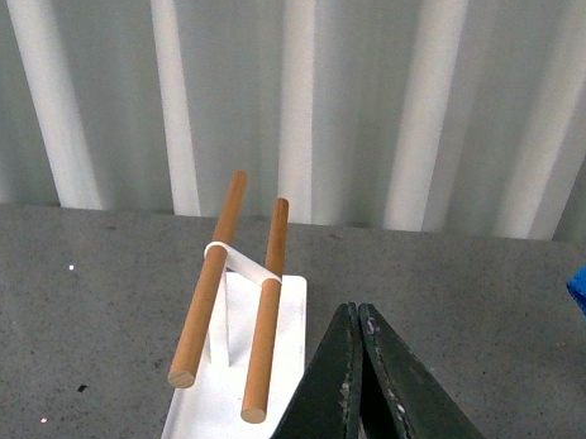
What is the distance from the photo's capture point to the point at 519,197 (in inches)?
25.64

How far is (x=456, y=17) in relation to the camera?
0.517 metres

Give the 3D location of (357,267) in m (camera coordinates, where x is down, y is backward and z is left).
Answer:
(0.057, -0.595, -0.076)

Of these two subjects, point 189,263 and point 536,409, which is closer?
point 536,409

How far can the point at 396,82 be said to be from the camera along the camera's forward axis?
589 millimetres

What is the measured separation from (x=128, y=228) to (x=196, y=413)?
1.018 feet

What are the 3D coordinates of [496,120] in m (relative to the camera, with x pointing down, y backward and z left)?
(-0.122, -0.618, -0.252)

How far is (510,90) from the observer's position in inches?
23.54

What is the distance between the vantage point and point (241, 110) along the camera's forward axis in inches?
24.85

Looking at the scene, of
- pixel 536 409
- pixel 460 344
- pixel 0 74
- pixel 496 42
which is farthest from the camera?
pixel 0 74

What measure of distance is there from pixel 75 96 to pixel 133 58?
81mm

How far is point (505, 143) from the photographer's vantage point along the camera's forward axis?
24.98 inches

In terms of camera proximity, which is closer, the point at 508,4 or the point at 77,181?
the point at 508,4

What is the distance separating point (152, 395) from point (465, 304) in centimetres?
33.2

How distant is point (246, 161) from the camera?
67.4 centimetres

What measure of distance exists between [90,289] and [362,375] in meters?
0.519

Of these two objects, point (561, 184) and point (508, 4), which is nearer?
point (508, 4)

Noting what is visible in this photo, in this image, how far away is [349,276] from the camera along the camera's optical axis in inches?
22.85

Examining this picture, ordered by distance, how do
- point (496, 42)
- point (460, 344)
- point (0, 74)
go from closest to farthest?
point (460, 344) → point (496, 42) → point (0, 74)

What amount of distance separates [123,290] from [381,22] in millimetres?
405

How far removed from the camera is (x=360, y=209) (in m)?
0.694

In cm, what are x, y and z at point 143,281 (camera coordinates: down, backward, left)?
(6.8, -55.9, 16.4)

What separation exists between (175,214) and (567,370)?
0.503m
